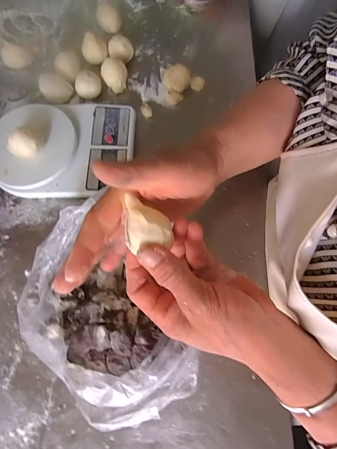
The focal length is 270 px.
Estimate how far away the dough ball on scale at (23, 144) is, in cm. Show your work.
Edges: (7, 141), (44, 141)
Physical span: about 5.2 cm
Span in pixels = 44 - 7 = 37 px
Distance = focal length * physical span / span in pixels = 270 * 5.2 / 37 = 37.9 cm
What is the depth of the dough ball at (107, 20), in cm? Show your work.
Edges: (108, 3), (108, 33)
Physical span: about 5.6 cm
Span in pixels = 33 - 3 = 30 px
Distance = focal length * physical span / span in pixels = 270 * 5.6 / 30 = 50.4 cm
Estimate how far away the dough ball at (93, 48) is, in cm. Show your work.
Edges: (92, 32), (92, 65)
Physical span: about 5.6 cm
Span in pixels = 65 - 32 = 33 px
Distance = focal length * physical span / span in pixels = 270 * 5.6 / 33 = 45.8 cm
